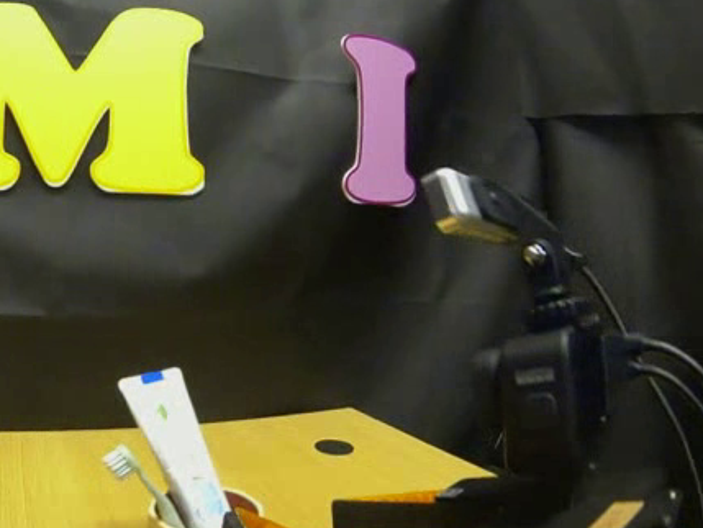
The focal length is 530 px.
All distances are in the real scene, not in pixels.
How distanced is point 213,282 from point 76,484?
13.14 inches

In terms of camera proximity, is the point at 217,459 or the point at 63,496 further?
the point at 217,459

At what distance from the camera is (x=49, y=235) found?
0.529 m

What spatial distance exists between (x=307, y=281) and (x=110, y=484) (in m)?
0.409

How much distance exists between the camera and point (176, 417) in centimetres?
33.3

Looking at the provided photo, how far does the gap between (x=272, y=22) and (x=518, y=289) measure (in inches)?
23.79

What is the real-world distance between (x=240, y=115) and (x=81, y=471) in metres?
0.548

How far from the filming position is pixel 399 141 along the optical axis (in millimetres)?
804

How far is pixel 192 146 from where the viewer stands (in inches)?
25.40

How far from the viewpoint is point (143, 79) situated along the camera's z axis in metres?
0.606

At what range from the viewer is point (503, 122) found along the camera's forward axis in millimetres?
869

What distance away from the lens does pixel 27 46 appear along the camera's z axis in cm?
51.6

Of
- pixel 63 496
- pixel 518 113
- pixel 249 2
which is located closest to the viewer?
pixel 63 496

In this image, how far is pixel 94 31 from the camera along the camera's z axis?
1.868 ft

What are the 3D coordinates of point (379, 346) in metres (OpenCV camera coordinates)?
(0.047, 0.139, 0.804)

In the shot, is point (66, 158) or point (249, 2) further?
point (249, 2)

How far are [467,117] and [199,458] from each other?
0.741 meters

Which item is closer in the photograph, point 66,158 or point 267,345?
point 66,158

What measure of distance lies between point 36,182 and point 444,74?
2.214ft

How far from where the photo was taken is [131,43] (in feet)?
1.962

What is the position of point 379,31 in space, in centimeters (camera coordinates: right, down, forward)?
(8.5, -42.0, 79.8)

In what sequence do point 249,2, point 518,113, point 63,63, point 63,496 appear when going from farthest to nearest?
1. point 518,113
2. point 249,2
3. point 63,63
4. point 63,496

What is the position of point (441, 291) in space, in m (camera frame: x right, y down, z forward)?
(0.149, 0.045, 0.847)
